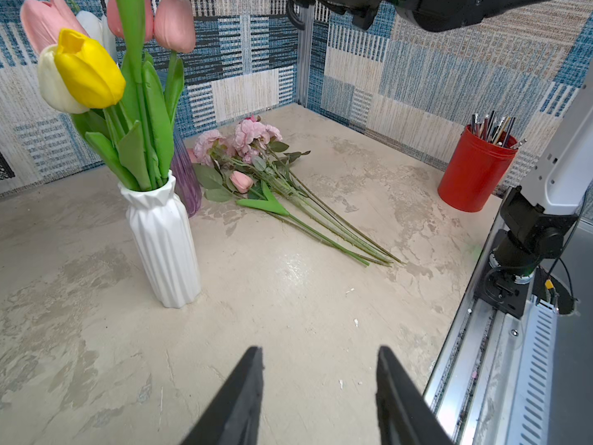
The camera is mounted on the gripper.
Which is farther away in this picture, the salmon-pink tulip seen at (176, 37) or the white ribbed vase?
The white ribbed vase
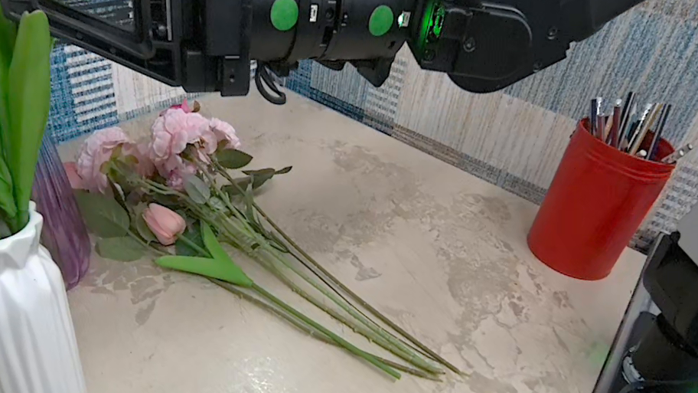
Which is farther away in this picture, the white ribbed vase or the red cup?
The red cup
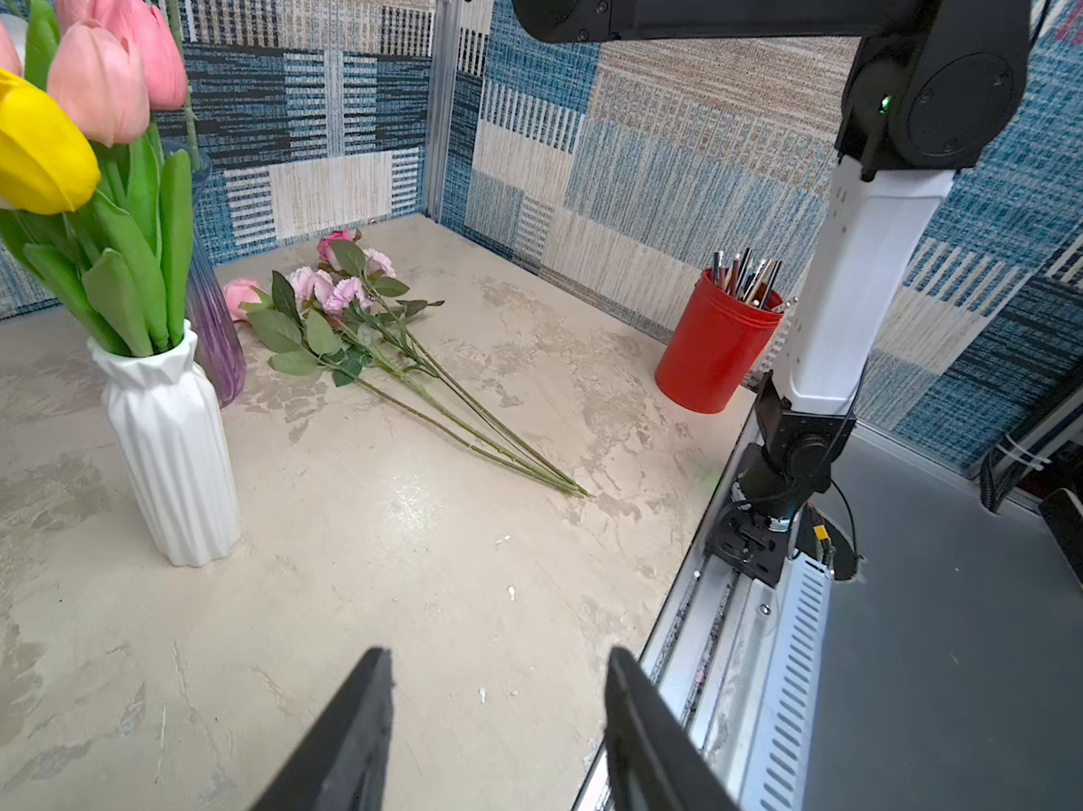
Which is farther away in this picture, the red cup or the white vase?
The red cup
